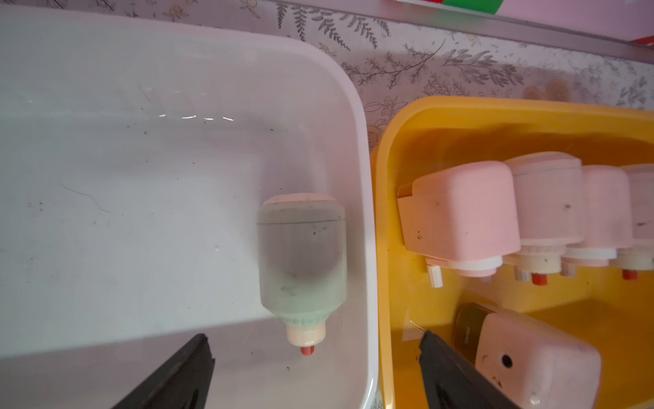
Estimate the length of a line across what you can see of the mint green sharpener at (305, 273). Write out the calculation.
Real size ≈ 4.9 cm
Endpoints: (259, 275), (347, 272)
Size in pixels = √((347 − 259)² + (275 − 272)²) = 88 px
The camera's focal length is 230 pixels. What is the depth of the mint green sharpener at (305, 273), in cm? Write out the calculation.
Depth = focal length × real size / size in pixels = 230 × 4.9 / 88 = 12.8 cm
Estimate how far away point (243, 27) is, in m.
0.199
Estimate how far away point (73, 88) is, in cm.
15.3
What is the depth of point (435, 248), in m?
0.175
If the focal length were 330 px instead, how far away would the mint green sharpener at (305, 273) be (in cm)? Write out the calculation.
Depth = focal length × real size / size in pixels = 330 × 4.9 / 88 = 18.4 cm
